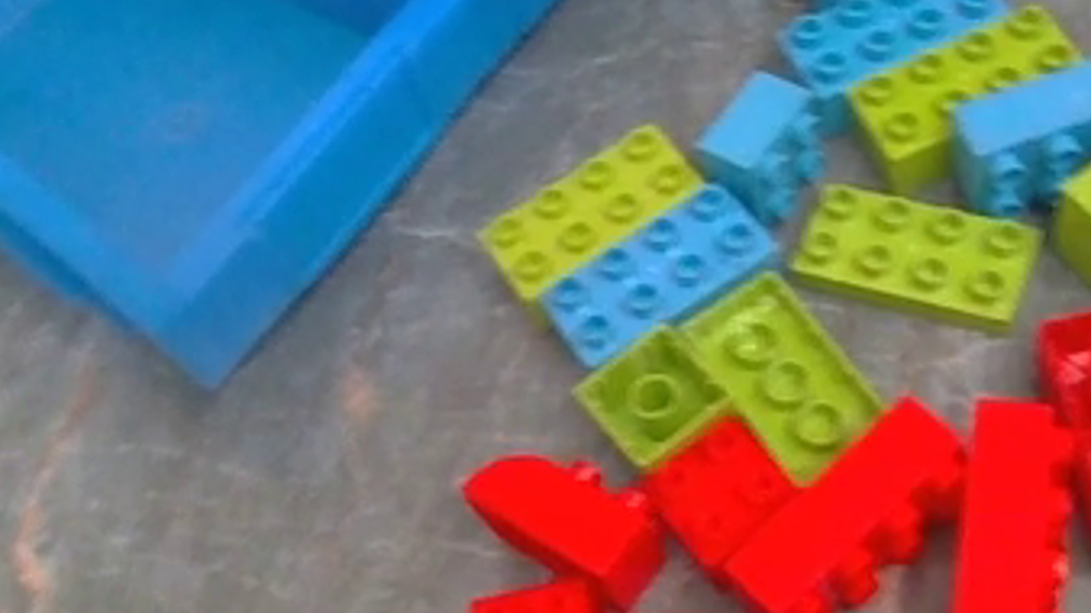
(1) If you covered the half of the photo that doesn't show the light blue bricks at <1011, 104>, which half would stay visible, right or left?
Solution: right
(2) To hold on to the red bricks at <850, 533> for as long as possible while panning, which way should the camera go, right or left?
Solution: right
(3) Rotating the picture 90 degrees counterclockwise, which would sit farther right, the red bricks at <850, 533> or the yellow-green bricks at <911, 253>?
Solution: the red bricks
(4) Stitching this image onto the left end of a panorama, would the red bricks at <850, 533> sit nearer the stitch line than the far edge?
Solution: yes
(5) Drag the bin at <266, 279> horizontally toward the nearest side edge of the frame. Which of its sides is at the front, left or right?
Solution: left
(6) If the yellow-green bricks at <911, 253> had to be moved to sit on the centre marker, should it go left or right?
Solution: left
